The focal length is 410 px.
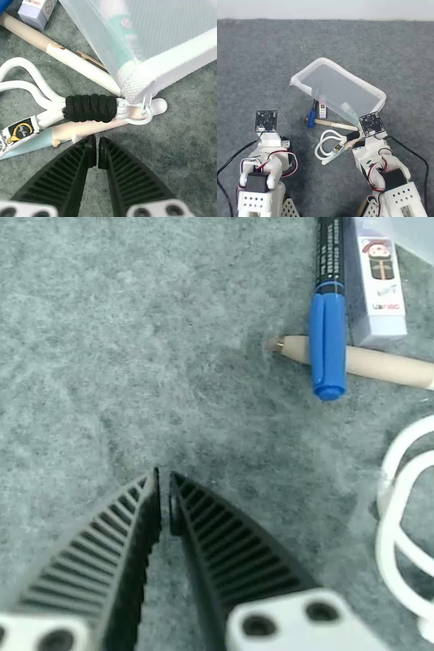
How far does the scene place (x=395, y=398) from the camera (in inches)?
6.73

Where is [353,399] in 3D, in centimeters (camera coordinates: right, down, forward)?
(5.6, -1.4, 17.1)

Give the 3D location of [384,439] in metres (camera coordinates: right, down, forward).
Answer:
(0.067, 0.002, 0.167)

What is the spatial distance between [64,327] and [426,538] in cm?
17.3

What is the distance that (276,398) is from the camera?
172mm

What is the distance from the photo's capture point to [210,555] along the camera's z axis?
9.6 cm

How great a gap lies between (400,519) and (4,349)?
17.9 cm

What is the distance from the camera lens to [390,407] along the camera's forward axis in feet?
0.56

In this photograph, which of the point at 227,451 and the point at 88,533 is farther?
the point at 227,451

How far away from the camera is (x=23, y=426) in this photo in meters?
0.17

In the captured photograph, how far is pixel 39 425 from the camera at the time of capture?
170 millimetres

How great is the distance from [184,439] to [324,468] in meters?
0.06

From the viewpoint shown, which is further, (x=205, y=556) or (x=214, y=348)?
(x=214, y=348)

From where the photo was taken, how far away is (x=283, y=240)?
0.19 m

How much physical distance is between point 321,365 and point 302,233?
0.237 feet

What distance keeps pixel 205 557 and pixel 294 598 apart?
24 mm

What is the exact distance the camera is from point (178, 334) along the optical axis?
0.589 feet

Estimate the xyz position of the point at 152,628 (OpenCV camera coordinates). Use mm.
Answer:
(-24, 73, 152)

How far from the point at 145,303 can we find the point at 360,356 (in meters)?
0.10

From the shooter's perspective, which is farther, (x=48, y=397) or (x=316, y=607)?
(x=48, y=397)

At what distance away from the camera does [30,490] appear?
162mm
